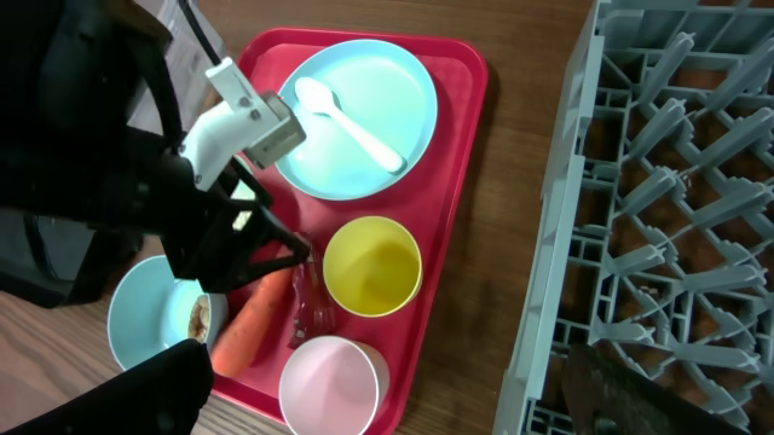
The white spoon at pixel (365, 138) sits 407 mm from the camera.
Aligning the TCP with the white spoon at pixel (365, 138) requires a shift to the left.
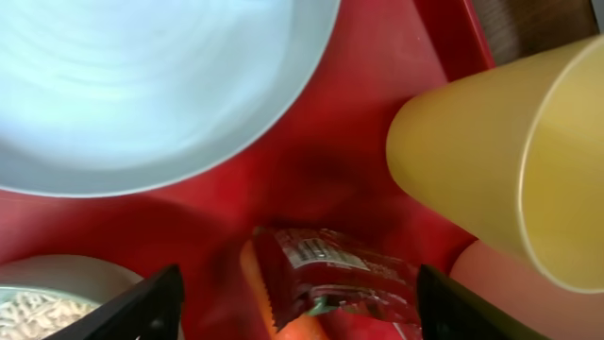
The red-and-white wrapper at pixel (330, 269) sits 103 mm from the camera.
Aligning the TCP with the red-and-white wrapper at pixel (330, 269) requires a shift to the right.
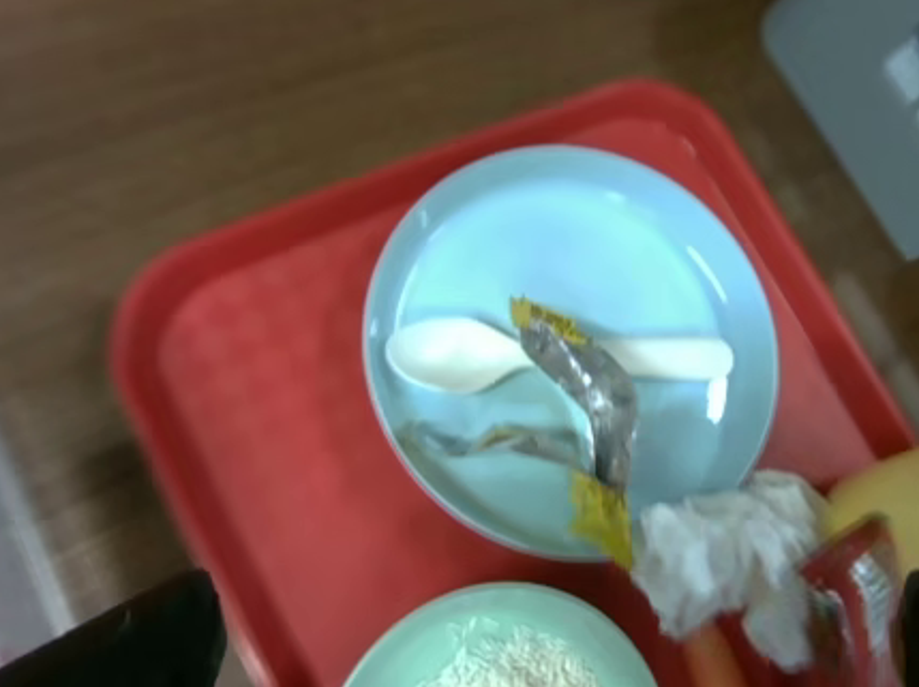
The yellow scrap at pixel (547, 319) sits 297 mm from the camera.
Aligning the TCP with the food wrapper at pixel (596, 403) requires a shift to the right.
